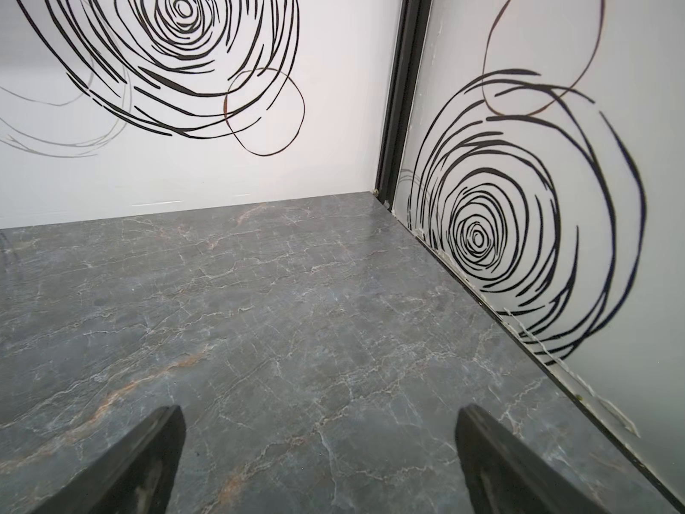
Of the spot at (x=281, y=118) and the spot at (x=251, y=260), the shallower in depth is the spot at (x=251, y=260).
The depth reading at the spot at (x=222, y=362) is 9.2 inches.
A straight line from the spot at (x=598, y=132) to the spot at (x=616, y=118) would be 0.5 inches long.
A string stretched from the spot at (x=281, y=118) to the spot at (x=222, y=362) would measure 14.0 inches.
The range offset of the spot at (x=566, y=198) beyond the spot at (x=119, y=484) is 8.7 inches.
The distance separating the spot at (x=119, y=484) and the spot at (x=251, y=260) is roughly 11.5 inches.
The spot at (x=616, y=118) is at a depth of 9.6 inches.
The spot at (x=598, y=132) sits 10.0 inches from the camera.
